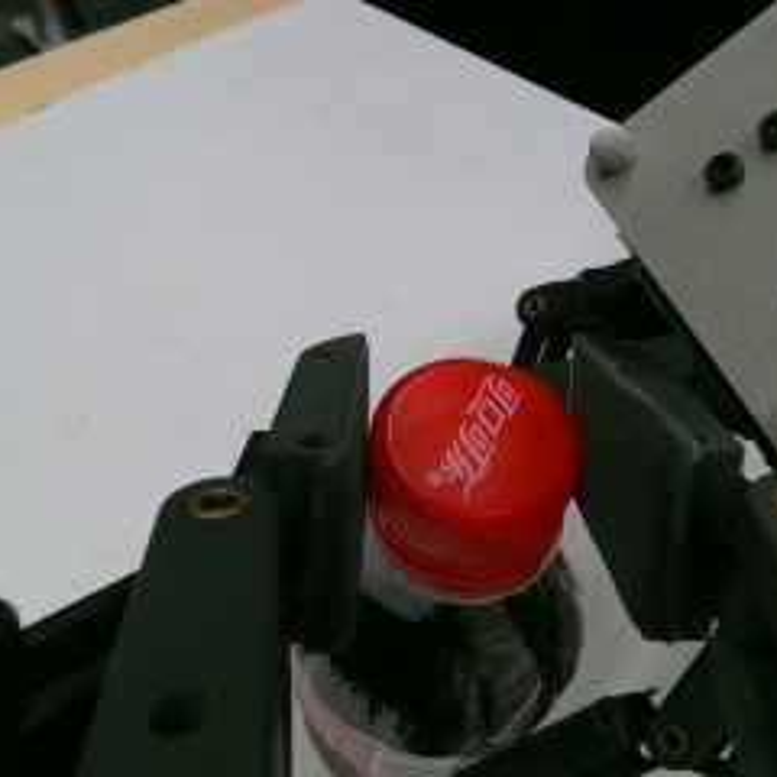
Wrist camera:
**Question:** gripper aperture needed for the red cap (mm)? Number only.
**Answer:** 29

